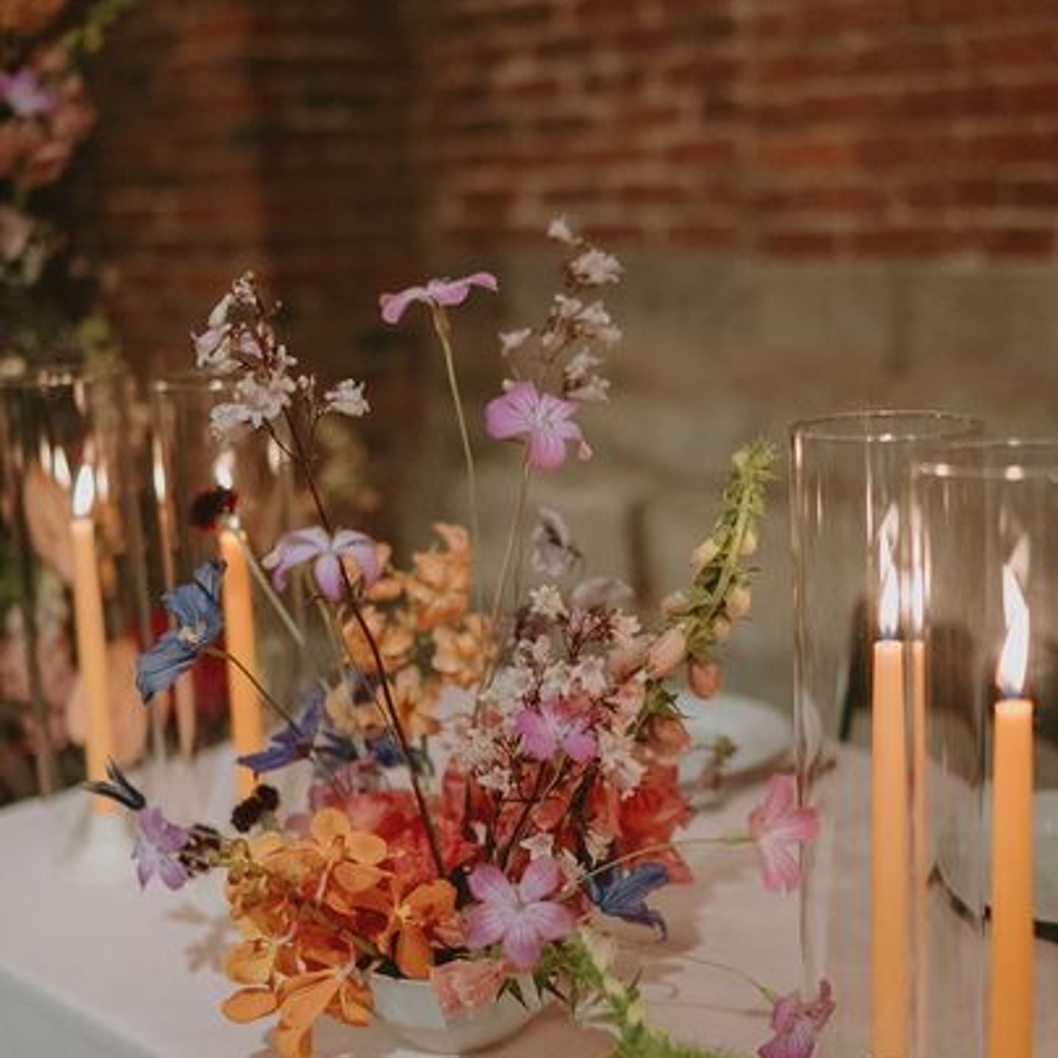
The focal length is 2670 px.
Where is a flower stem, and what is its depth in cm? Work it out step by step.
Pixel: (377, 662)
Opposite edges: (288, 421), (445, 876)
Size in the image = √((445 − 288)² + (876 − 421)²) = 481 px
Physical size ≈ 23.6 cm
Depth = focal length × physical size / size in the image = 2670 × 23.6 / 481 = 131.0 cm
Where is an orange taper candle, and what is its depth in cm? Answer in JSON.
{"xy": [1009, 907], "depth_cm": 111.9}
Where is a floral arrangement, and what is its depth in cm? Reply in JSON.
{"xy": [468, 722], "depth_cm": 128.7}
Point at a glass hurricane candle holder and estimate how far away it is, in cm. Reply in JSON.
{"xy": [1012, 858], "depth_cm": 111.6}
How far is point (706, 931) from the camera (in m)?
1.497
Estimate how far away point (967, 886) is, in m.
1.146
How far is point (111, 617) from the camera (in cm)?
163.0
